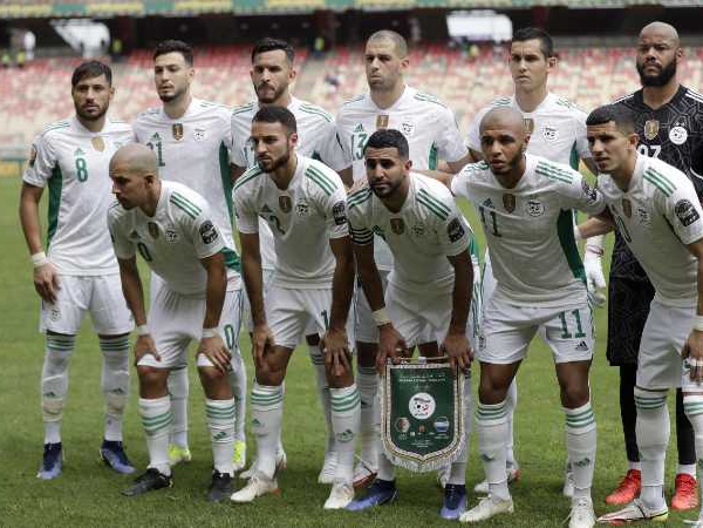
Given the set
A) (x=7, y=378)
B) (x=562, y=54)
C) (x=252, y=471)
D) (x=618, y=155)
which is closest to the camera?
(x=618, y=155)

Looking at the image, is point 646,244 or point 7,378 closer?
point 646,244

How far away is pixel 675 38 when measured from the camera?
6.47 metres

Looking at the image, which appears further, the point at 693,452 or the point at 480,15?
the point at 480,15

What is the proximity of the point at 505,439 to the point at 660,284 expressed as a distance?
1.20 m

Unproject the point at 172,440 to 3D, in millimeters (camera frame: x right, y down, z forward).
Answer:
(-1210, 1194, 7818)

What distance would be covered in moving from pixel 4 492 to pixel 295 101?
3013 millimetres

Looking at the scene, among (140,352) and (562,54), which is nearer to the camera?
(140,352)

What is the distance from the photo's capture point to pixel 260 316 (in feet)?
22.1

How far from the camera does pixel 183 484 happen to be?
714cm

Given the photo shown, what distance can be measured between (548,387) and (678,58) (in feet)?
12.5

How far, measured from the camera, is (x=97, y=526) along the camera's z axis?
6.19 m

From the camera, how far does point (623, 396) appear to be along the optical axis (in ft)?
22.5

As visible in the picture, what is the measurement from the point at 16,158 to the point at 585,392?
4186cm

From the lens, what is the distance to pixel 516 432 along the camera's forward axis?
8.19 meters

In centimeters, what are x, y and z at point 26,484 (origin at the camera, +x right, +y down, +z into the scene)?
(-201, 136, 715)

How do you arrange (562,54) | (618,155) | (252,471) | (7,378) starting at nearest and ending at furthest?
(618,155) < (252,471) < (7,378) < (562,54)

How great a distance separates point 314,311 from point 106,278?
162 cm

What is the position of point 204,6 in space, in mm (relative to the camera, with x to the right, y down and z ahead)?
(-6882, -12036, 54060)

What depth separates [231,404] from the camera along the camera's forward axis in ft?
22.8

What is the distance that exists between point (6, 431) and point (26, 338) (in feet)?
13.5

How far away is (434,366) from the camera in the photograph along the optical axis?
6444 millimetres

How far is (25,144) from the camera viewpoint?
161 feet
